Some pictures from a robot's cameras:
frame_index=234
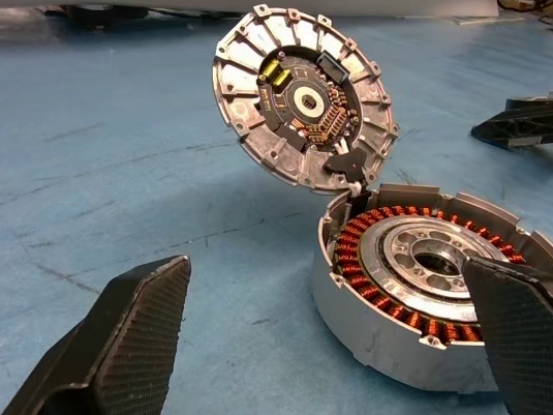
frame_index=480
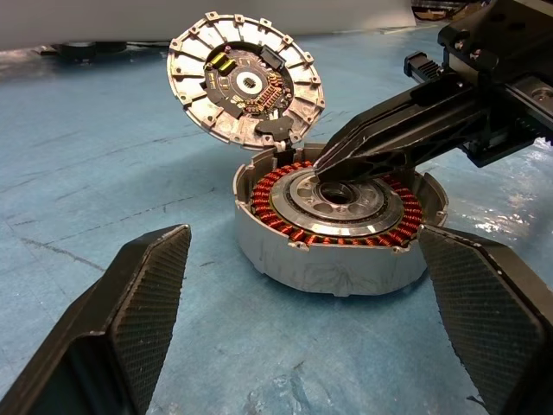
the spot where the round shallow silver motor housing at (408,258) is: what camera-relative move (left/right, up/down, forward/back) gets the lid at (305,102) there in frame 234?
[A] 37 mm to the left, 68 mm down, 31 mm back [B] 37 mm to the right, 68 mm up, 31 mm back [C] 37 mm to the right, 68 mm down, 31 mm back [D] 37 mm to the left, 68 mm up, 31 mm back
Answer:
[C]
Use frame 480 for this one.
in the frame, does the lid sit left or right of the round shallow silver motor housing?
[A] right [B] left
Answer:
[B]
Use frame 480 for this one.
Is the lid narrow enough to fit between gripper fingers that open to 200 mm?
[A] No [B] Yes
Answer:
[B]
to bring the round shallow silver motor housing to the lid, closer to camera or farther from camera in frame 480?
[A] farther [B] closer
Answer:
[A]
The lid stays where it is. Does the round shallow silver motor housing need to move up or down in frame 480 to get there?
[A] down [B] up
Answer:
[B]
